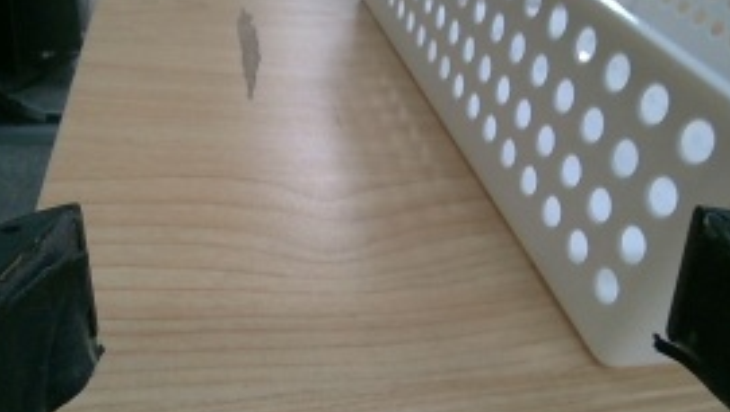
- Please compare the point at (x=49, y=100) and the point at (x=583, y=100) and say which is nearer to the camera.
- Comparing how far the point at (x=49, y=100) and the point at (x=583, y=100) are from the camera, the nearer is the point at (x=583, y=100).
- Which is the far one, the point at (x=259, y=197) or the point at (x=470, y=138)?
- Comparing how far the point at (x=259, y=197) and the point at (x=470, y=138) are from the camera, the farther is the point at (x=470, y=138).
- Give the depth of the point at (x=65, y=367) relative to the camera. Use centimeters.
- In this image, the depth of the point at (x=65, y=367) is roughly 7.6 cm.
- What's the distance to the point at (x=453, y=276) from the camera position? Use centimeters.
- Seen from the camera, the point at (x=453, y=276) lies at a depth of 18.2 cm.
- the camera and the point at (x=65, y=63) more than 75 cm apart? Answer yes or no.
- Yes
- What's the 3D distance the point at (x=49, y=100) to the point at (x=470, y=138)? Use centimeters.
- The real-world distance between the point at (x=49, y=100) and the point at (x=470, y=138) is approximately 123.3 cm.
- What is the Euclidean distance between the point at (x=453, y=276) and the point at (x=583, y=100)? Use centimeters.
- As the crow flies, the point at (x=453, y=276) to the point at (x=583, y=100) is 6.2 cm.
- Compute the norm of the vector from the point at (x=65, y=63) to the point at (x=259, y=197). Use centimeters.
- The straight-line distance between the point at (x=65, y=63) and the point at (x=259, y=197) is 133.8 cm.
